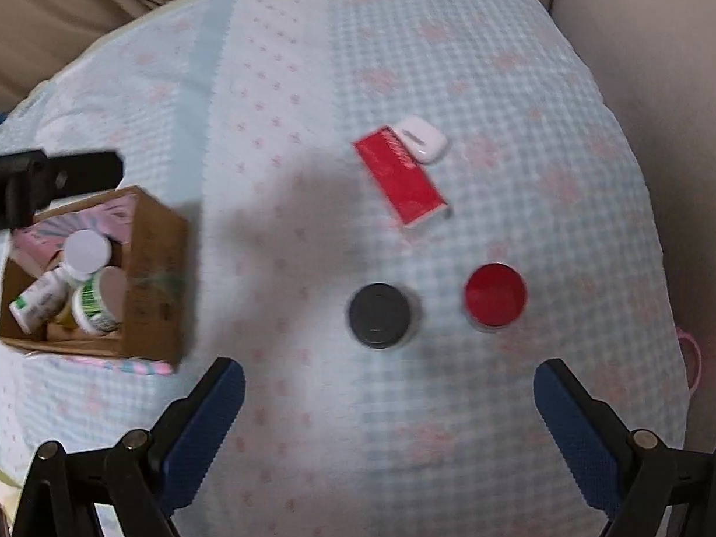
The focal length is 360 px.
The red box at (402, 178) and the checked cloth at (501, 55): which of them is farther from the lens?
the checked cloth
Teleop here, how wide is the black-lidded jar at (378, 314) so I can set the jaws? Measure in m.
0.051 m
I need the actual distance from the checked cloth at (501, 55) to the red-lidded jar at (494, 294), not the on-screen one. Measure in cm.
30.5 cm
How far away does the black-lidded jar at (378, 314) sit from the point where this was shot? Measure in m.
0.268 m
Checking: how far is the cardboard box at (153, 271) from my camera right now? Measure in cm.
28.6 cm
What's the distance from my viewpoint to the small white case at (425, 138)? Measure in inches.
13.3 in
